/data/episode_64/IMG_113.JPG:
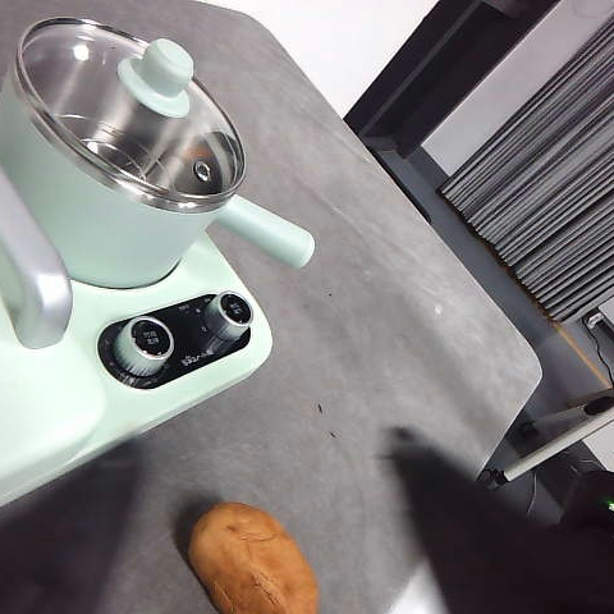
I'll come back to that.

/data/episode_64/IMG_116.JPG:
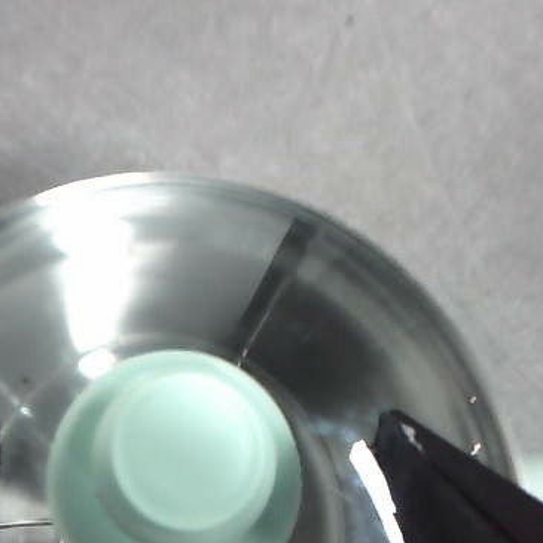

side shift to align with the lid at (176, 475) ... Left by 0.3 centimeters.
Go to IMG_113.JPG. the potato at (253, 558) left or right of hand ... Left.
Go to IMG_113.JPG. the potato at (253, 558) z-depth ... 36.0 centimeters.
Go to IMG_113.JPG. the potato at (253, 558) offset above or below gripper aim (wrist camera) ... Down by 20.1 centimeters.
